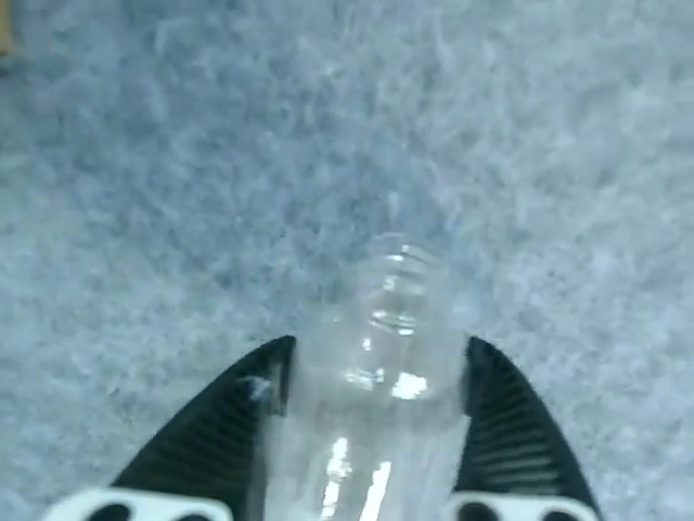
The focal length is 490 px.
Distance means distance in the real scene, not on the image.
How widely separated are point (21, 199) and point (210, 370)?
6.5 cm

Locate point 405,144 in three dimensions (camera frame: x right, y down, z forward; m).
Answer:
(0.010, -0.026, 0.112)

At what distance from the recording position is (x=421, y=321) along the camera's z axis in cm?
12.0

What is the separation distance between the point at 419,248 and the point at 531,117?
0.128ft

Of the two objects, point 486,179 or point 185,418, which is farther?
point 486,179

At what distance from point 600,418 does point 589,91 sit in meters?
0.090

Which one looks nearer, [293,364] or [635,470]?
[293,364]

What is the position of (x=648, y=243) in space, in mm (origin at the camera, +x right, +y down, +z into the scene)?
(70, -4, 119)

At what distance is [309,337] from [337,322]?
11mm

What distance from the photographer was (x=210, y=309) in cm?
13.1

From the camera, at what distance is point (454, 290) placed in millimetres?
126

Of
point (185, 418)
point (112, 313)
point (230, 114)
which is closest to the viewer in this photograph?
point (185, 418)

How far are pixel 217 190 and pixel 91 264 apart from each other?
4.0cm

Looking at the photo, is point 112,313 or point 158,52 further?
point 112,313

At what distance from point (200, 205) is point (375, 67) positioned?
5.3 cm

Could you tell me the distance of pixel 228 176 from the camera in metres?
0.116

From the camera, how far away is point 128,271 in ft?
0.417

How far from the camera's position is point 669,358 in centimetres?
13.1

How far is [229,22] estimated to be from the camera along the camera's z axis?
0.103m

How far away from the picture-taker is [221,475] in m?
0.081

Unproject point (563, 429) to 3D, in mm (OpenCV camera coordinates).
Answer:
(59, 49, 143)

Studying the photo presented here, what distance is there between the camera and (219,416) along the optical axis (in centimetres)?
9.3

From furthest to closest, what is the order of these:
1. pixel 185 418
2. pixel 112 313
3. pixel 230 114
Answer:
1. pixel 112 313
2. pixel 230 114
3. pixel 185 418
